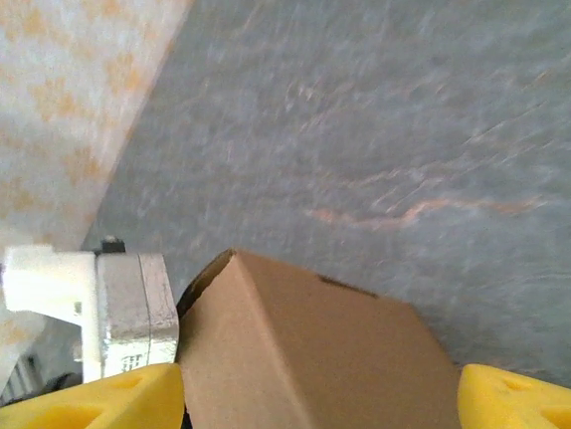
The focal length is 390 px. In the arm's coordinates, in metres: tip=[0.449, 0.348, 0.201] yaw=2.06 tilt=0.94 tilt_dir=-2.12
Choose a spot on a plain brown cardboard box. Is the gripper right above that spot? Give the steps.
Plain brown cardboard box: pixel (317, 375)
Going straight down, the gripper lands at: (490, 370)
Gap right in the picture ~ -0.017 m
Gap up in the picture ~ 0.000 m
Picture right, in the arm's axes = (cos(yaw), sin(yaw)) = (cos(2.06), sin(2.06)) = (-0.470, 0.883)
Picture up, in the arm's axes = (-sin(yaw), cos(yaw)) = (-0.883, -0.470)
Move = gap right * picture right + gap up * picture up = -0.017 * (-0.470, 0.883) + 0.000 * (-0.883, -0.470) = (0.008, -0.015) m
Target = tip + move = (0.449, 0.348) + (0.008, -0.015) = (0.457, 0.333) m
Length of the move = sqrt(0.008**2 + (-0.015)**2) = 0.017 m
Lined up (within 0.02 m)? 0.017 < 0.02, so yes
